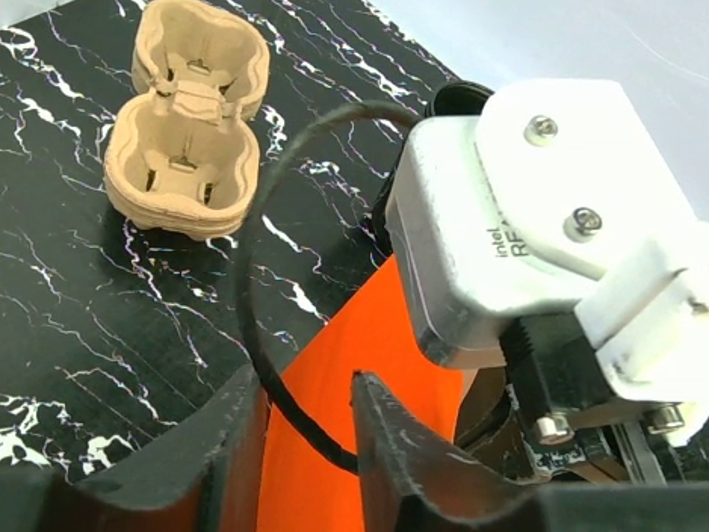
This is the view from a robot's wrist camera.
Looking at this photo, what's the depth of the surface at column 434, row 464? Use a full sentence.
Answer:
In this image, the depth of the surface at column 434, row 464 is roughly 85 mm.
Is distance camera to the surface at column 159, row 189 smaller than 600 mm? (yes/no)
Answer:
yes
need distance the surface at column 472, row 242 to the surface at column 611, row 316
Use a full sentence.
Answer:
The vector from the surface at column 472, row 242 to the surface at column 611, row 316 has a length of 25 mm.
Along the viewing direction, how far away is the surface at column 139, row 378? Use a full sentence.
Answer:
The depth of the surface at column 139, row 378 is 393 mm.
Estimate the camera's range to the surface at column 505, row 165. Use a full sentence.
Answer:
In this image, the depth of the surface at column 505, row 165 is roughly 100 mm.
